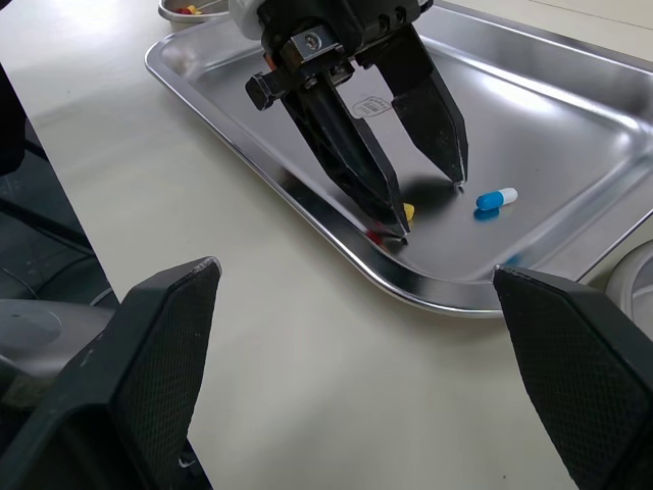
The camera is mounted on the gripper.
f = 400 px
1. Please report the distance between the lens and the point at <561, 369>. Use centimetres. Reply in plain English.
The point at <561, 369> sits 7.4 cm from the camera.
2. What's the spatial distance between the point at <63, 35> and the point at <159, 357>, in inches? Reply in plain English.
Measured point to point, the point at <63, 35> and the point at <159, 357> are 18.1 in apart.
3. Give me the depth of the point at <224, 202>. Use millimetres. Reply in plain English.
From the viewpoint of this photo, the point at <224, 202> is 209 mm away.
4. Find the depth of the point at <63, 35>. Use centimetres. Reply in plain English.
The estimated depth of the point at <63, 35> from the camera is 38.9 cm.
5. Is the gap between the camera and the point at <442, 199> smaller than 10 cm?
nope
